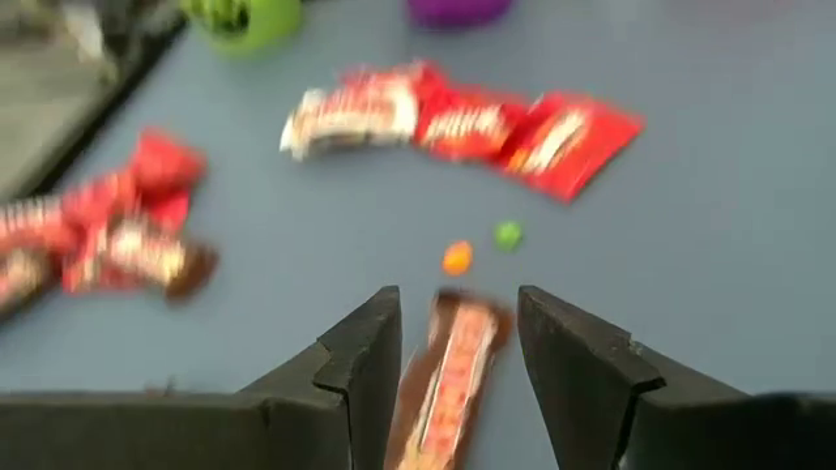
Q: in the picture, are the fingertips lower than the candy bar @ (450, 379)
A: No.
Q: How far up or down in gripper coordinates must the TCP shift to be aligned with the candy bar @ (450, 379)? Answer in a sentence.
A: Shift 5.6 centimetres down.
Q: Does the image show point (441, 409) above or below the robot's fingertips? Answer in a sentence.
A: In the image, point (441, 409) is below the robot's fingertips.
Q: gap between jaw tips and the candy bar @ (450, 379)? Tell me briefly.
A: My estimate: 7.2 centimetres.
